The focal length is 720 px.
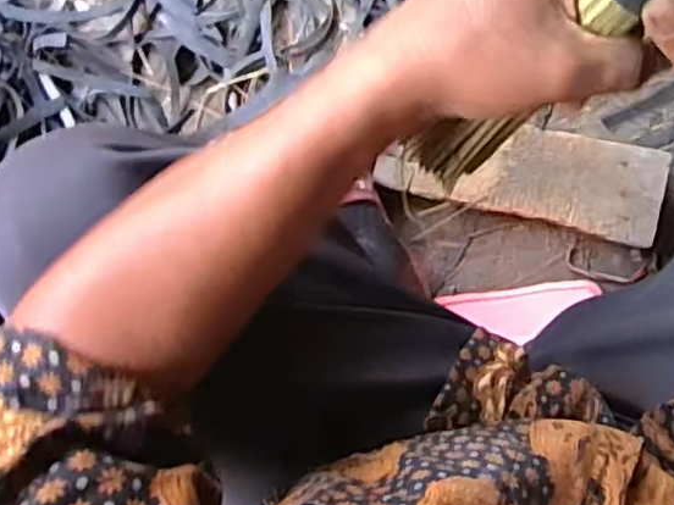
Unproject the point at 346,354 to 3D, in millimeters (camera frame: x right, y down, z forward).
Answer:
(8, 69, 502)

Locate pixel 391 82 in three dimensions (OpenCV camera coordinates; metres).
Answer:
(0.023, -0.072, 0.297)

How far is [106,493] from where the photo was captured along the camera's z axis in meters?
0.29

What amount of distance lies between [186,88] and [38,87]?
0.17 meters

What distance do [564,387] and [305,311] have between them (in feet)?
0.58

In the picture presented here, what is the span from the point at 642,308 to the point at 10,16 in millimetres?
762

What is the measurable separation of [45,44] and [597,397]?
2.402 ft

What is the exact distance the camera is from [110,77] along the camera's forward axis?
2.935 feet

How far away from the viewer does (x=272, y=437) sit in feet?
1.57

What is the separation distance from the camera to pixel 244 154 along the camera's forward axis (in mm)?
317

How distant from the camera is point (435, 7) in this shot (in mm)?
294

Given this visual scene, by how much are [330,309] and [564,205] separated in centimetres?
35.9

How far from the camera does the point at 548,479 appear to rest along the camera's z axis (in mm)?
360

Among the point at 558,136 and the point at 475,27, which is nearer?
the point at 475,27

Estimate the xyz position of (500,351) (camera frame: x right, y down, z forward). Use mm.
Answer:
(115, 69, 500)

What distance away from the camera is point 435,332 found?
1.686 ft

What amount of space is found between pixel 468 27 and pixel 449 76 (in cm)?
2.1

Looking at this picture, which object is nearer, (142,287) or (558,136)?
(142,287)

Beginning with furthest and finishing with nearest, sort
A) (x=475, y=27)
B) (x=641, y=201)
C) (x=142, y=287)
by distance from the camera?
(x=641, y=201) > (x=142, y=287) > (x=475, y=27)

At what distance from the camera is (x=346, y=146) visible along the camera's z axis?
0.31m

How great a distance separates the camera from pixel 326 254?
1.637 feet

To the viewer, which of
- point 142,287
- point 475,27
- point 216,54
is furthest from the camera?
point 216,54

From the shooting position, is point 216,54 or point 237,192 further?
point 216,54
